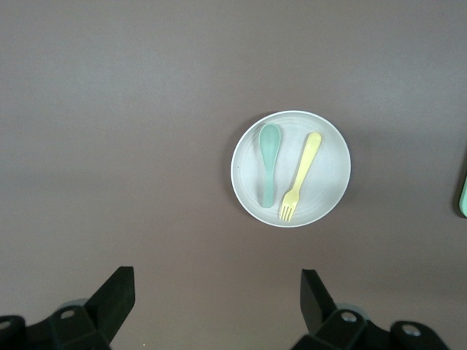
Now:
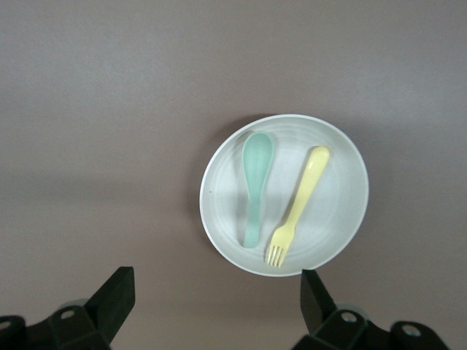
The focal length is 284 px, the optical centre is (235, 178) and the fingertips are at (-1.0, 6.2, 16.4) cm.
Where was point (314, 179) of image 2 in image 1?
[311, 155]
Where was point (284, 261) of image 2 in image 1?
[292, 217]
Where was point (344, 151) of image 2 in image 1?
[332, 136]
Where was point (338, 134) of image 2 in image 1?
[325, 123]
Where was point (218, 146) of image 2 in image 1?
[241, 135]
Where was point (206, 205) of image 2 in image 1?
[235, 177]
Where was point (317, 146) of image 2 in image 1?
[312, 132]
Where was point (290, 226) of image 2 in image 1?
[296, 191]
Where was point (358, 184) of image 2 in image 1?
[344, 159]
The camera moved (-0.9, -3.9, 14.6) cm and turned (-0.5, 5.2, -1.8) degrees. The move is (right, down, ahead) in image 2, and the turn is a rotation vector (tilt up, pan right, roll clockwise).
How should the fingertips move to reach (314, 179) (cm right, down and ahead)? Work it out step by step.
Same point in image 1: (311, 155)
Lens distortion: small
Corrected for the turn = (311, 155) rotated by (0.5, -5.2, 1.8) degrees = (285, 155)
Disparity in x = 285 - 314 = -29 px
Pixels from centre = 285 - 235 = 50 px
Depth = (focal length * move right - pixels from centre * move ahead) / disparity = (284 * (-0.9) - 50 * 14.6) / (-29) = (-255.6 - 730) / (-29) = -985.6 / (-29) = 34.0 cm
Right of the camera = (x - centre x) * depth / focal length = (314 - 235) * 34.0 / 284 = 9.5 cm
Down from the camera = (y - centre y) * depth / focal length = (179 - 178) * 34.0 / 284 = 0.1 cm
Offset = (right, down, depth) - fingertips = (9.5, 0.1, 34.0) - (-1.0, 6.2, 16.4) = (10.5, -6.1, 17.6) cm
Would the fingertips close on that exact spot? no
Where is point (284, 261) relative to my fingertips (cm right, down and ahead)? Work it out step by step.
Same point in image 1: (292, 217)
Lens distortion: small
Corrected for the turn = (292, 217) rotated by (0.5, -5.2, 1.8) degrees = (264, 215)
Disparity in y = 215 - 261 = -46 px
Pixels from centre = 215 - 178 = 37 px
Depth = (focal length * move down - pixels from centre * move ahead) / disparity = (284 * (-3.9) - 37 * 14.6) / (-46) = (-1107.6 - 540.2) / (-46) = -1647.8 / (-46) = 35.8 cm
Right of the camera = (x - centre x) * depth / focal length = (284 - 235) * 35.8 / 284 = 6.2 cm
Down from the camera = (y - centre y) * depth / focal length = (261 - 178) * 35.8 / 284 = 10.5 cm
Offset = (right, down, depth) - fingertips = (6.2, 10.5, 35.8) - (-1.0, 6.2, 16.4) = (7.2, 4.3, 19.4) cm
Would the fingertips close on that exact spot? no
